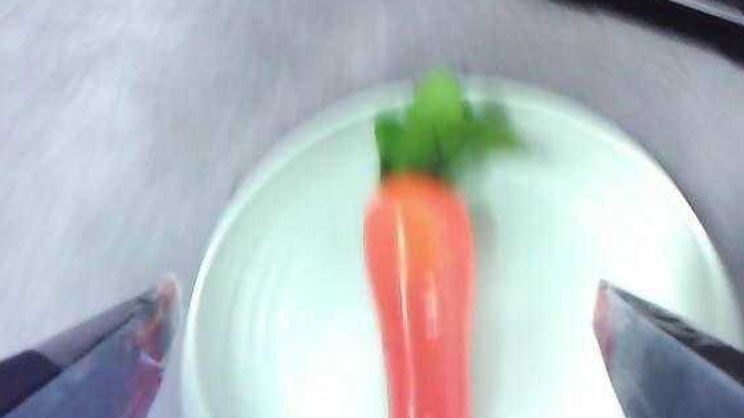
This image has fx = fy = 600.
sideways move needed to align with the carrot at (421,291), in cm? Positive means left.
Answer:
-1.1
What's the left-right, up-down, front-back correction to get the jaws on the plate at (273,304), in cm? Count left and down and forward as positive.
Answer:
5.0, 7.2, 10.9
How far should I advance the hand so its fingertips are level with the carrot at (421,291), in cm?
Answer:
7.0
